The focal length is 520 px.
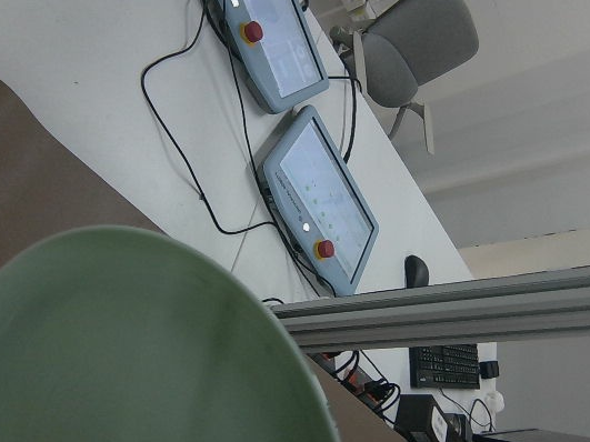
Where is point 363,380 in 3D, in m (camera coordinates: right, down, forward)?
(0.121, 0.280, 0.895)

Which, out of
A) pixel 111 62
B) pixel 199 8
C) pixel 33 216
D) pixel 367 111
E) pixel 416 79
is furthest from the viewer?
pixel 416 79

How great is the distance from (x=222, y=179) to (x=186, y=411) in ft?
1.770

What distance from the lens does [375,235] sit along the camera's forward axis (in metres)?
1.002

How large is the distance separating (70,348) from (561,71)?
8.077ft

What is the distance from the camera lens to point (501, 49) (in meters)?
2.236

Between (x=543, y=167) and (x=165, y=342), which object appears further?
(x=543, y=167)

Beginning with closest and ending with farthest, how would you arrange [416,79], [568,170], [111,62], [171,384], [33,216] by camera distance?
[171,384] → [33,216] → [111,62] → [416,79] → [568,170]

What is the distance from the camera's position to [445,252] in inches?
55.06

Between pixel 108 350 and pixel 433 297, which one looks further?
pixel 433 297

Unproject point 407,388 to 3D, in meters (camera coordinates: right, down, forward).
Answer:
(0.238, 0.356, 1.081)

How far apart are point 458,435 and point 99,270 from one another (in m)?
1.098

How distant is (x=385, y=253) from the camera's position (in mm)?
1094

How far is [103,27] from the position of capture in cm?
60.3

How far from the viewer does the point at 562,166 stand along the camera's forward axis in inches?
86.65

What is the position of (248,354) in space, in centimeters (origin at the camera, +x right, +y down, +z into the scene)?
(-1.8, 5.2, 20.2)

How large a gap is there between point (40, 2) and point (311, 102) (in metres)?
0.504

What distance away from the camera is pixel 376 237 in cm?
107.5

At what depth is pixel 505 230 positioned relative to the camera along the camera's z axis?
2296 millimetres

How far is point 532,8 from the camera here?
6.800 ft

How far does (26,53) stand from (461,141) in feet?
7.520

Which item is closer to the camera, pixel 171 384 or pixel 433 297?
pixel 171 384

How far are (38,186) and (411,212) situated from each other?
976 millimetres
